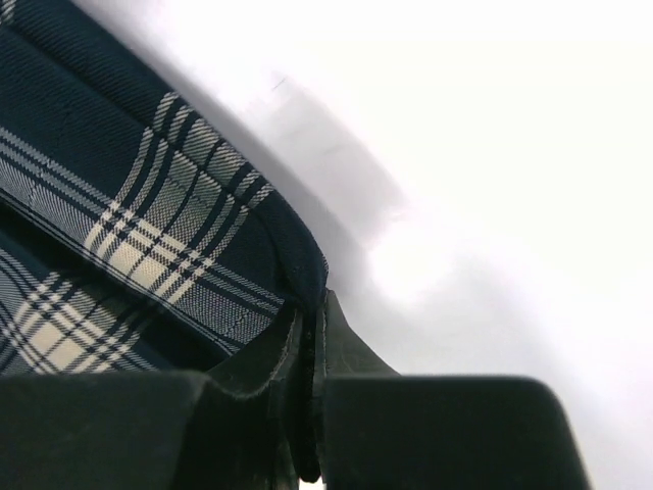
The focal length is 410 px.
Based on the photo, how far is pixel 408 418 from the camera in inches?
1.23

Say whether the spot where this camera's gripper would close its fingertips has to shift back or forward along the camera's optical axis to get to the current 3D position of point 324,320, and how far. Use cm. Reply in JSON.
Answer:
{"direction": "back", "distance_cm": 3.9}

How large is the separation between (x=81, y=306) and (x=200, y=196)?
78mm

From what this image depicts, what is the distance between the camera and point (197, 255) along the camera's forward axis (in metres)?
0.169

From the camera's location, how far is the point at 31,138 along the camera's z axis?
0.513 ft

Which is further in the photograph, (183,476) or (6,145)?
(6,145)

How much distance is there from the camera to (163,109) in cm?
15.2

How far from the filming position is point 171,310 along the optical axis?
17.9 centimetres

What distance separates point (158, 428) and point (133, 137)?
14.9cm

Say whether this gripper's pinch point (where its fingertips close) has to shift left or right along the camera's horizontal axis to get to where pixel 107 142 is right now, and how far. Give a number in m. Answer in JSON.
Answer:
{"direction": "left", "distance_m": 0.081}

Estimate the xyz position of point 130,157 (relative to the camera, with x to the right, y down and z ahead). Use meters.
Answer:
(-0.078, -0.035, 0.157)

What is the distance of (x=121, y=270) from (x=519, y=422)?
0.176 metres

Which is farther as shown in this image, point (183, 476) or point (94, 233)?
point (94, 233)

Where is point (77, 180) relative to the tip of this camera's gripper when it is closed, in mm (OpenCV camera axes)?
(-96, -46, 12)

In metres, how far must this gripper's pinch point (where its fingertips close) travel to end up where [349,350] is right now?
0.061

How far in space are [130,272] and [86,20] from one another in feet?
0.320

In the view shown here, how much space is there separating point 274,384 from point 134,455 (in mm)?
38

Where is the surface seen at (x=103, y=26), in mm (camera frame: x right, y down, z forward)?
(-84, -83, 149)

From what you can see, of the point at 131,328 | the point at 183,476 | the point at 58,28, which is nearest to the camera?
the point at 183,476

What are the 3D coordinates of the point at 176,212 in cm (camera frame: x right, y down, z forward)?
(-6.2, -1.4, 16.4)

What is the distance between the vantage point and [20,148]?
0.158 metres

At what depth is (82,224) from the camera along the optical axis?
6.58 inches

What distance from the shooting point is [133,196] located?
0.532ft

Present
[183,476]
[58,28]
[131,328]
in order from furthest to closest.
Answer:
[131,328]
[58,28]
[183,476]

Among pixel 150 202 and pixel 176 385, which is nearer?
pixel 176 385

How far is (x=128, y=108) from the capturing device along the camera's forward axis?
5.97 inches

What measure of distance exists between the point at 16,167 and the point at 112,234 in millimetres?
45
